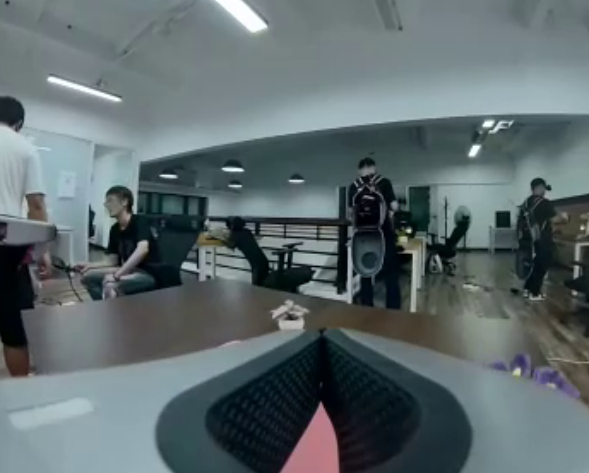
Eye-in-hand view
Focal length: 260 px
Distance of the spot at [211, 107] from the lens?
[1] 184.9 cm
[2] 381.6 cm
2
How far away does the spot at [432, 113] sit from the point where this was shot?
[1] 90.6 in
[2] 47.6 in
1
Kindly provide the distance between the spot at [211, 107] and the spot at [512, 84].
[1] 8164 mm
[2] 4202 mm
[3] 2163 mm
2
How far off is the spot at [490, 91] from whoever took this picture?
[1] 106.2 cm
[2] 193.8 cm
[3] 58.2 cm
2
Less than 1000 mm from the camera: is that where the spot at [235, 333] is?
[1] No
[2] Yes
2
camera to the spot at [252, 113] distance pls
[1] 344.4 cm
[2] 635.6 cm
1
